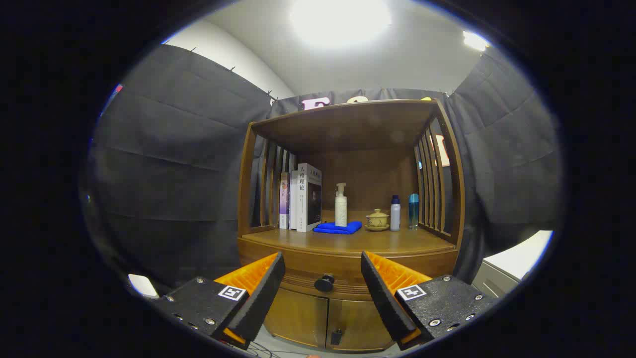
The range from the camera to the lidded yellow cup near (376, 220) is 20.2 inches.
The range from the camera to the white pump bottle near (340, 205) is 22.7 inches.
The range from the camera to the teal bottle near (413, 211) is 20.0 inches.
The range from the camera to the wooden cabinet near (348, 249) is 13.0 inches.
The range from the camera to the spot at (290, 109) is 50.0 inches.
